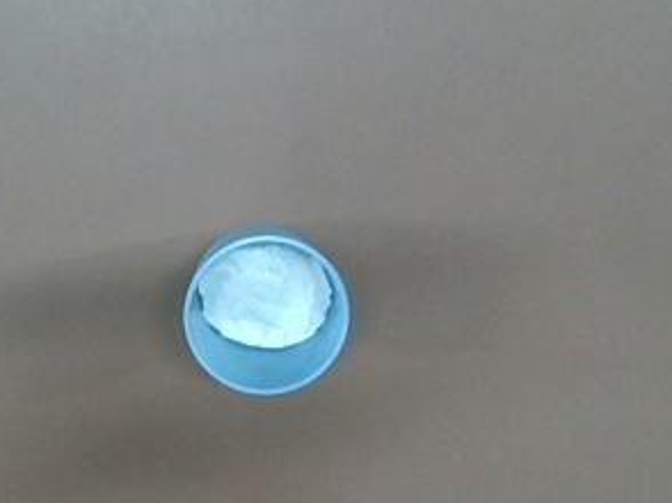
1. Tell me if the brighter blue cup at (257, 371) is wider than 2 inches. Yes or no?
yes
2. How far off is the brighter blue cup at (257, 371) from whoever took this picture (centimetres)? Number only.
48.5
